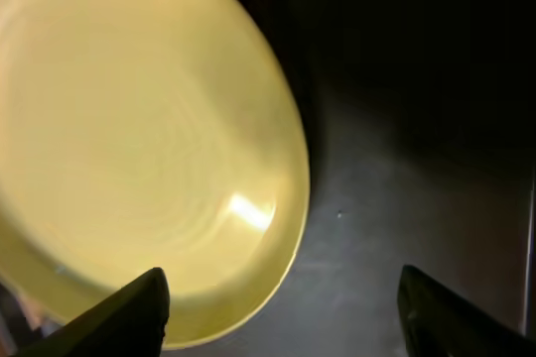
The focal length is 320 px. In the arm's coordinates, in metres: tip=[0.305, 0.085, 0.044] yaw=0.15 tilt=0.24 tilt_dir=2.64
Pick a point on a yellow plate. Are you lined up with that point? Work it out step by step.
Yellow plate: pixel (135, 165)
Going straight down, the gripper lands at: (297, 231)
Gap right in the picture ≈ -0.082 m
Gap up in the picture ≈ 0.022 m
Picture right, in the arm's axes = (cos(yaw), sin(yaw)) = (cos(0.15), sin(0.15)) = (0.989, 0.149)
Picture up, in the arm's axes = (-sin(yaw), cos(yaw)) = (-0.149, 0.989)
Move = gap right × picture right + gap up × picture up = -0.082 × (0.989, 0.149) + 0.022 × (-0.149, 0.989) = (-0.084, 0.010) m
Goal = tip + move = (0.305, 0.085) + (-0.084, 0.010) = (0.221, 0.095) m
Distance to move = √((-0.084)² + 0.010²) = 0.085 m
Lined up (within 0.02 m)? 0.085 ≥ 0.02, so no
